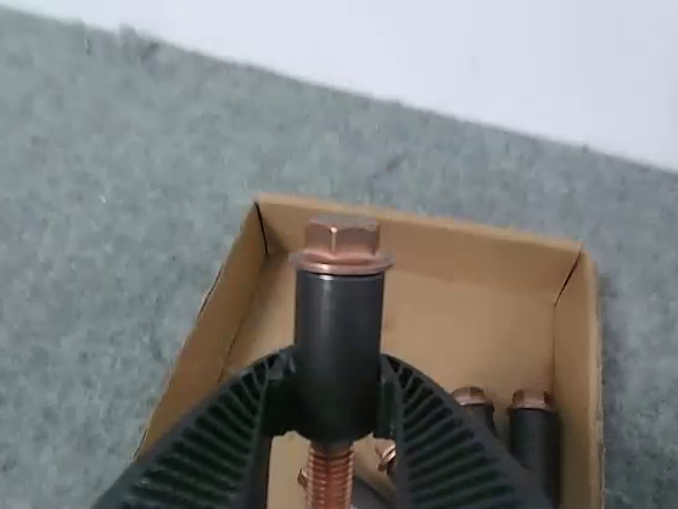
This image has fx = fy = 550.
The distance between the lens and point (455, 451) is 9 cm.
The distance between the lens and the open cardboard box at pixel (436, 264) is 27 cm.
The distance between the lens and point (401, 263) is 28 cm.
The distance between the lens and point (379, 17) is 33 cm.
The distance between the lens and point (447, 184) is 32 cm.
The distance between the lens and point (640, 74) is 29 cm.
